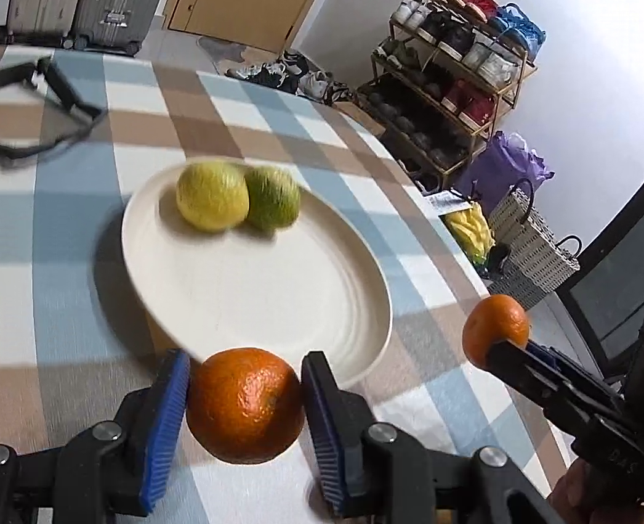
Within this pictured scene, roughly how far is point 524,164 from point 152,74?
1342 millimetres

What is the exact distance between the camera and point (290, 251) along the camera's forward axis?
29.8cm

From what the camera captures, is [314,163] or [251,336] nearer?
[251,336]

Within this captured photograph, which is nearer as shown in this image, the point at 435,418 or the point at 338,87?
the point at 435,418

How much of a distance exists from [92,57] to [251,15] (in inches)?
85.05

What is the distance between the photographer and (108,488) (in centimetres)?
5.8

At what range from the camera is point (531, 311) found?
5.960 feet

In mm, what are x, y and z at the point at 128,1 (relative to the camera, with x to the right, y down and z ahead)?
(-737, -1098, 1146)

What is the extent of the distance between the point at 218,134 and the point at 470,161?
1.465 m

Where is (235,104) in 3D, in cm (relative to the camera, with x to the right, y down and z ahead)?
(-10.3, -19.9, 44.1)

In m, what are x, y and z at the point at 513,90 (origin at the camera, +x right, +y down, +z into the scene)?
(0.890, -0.734, 1.410)

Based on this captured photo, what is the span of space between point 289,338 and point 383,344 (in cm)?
6.4

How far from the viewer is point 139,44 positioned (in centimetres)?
135.4

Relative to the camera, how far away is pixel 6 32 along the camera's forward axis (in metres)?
0.912

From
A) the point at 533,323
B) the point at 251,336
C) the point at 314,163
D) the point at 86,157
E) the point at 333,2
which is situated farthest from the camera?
the point at 333,2

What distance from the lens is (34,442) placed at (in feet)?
0.393

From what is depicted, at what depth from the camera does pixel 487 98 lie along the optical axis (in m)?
1.409

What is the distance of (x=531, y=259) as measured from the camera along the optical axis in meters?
1.053

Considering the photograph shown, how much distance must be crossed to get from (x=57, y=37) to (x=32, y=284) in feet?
5.273

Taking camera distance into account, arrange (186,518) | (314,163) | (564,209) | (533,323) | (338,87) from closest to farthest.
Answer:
(186,518), (314,163), (564,209), (533,323), (338,87)

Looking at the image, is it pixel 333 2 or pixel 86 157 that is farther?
pixel 333 2

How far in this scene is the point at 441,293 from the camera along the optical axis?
39.9 cm

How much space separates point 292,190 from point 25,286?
0.196 meters
